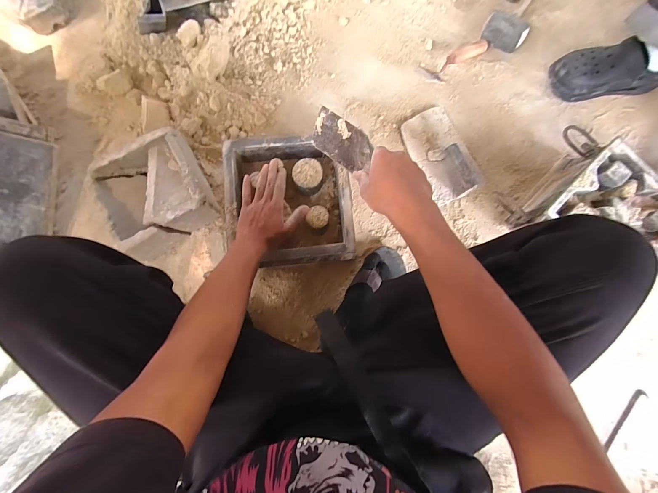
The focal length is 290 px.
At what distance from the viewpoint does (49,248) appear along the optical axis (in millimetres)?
307

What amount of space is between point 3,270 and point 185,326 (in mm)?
181

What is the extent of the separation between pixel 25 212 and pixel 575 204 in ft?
3.66

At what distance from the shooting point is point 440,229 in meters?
0.31

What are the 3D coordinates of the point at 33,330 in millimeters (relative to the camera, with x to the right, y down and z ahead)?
(-289, 83, 281)

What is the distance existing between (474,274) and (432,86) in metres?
0.61

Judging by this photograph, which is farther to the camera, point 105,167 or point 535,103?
point 535,103

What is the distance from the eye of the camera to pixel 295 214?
52.6 cm

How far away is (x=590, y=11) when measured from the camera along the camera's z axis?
29.15 inches

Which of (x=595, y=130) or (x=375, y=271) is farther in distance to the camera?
(x=595, y=130)

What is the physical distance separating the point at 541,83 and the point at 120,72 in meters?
1.01

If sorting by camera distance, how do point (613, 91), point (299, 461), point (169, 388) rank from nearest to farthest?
point (169, 388)
point (299, 461)
point (613, 91)

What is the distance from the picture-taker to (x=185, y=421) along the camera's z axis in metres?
0.23

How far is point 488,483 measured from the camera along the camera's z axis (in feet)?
1.18

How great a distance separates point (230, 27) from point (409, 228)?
68.3 centimetres

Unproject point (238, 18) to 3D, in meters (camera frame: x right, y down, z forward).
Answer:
(-0.220, -0.554, 0.696)

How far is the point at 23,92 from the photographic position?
2.236 feet

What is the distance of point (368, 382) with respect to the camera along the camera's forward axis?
1.070 ft

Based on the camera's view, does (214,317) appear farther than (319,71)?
No

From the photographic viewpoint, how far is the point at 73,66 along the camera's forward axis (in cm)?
71.2

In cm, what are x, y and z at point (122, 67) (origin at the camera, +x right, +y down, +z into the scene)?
(-49.0, -42.5, 68.1)

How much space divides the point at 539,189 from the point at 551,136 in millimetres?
147

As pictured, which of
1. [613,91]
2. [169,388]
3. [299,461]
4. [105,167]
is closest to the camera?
[169,388]
